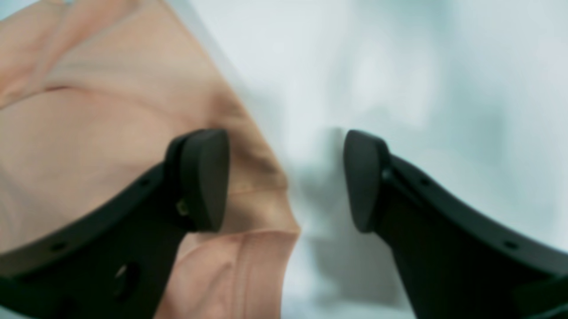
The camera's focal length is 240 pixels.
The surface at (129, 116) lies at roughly 12.3 cm from the camera.
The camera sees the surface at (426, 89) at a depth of 12.8 cm.
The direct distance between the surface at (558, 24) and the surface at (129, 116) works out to 21.4 cm.
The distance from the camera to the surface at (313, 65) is 13.4 cm.
